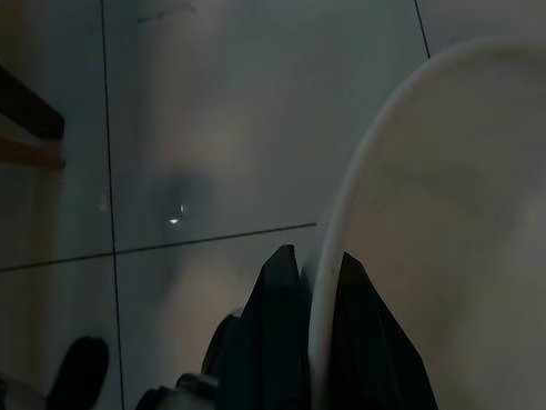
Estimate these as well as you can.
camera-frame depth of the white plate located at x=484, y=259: 0.14 metres.
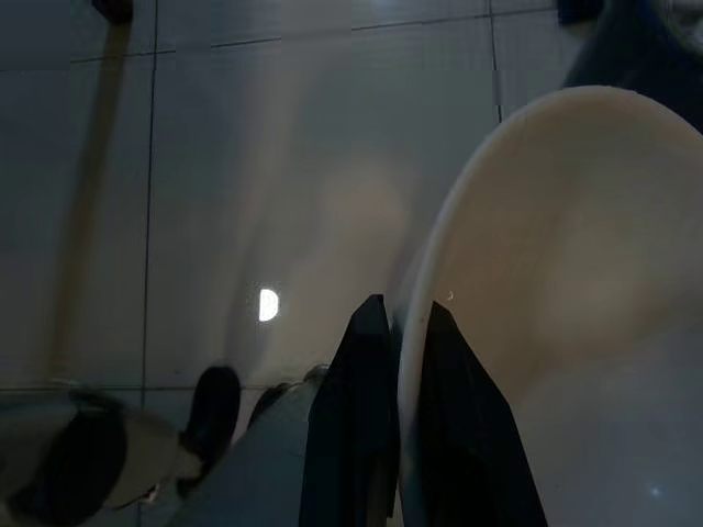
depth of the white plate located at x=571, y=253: 0.13 metres.
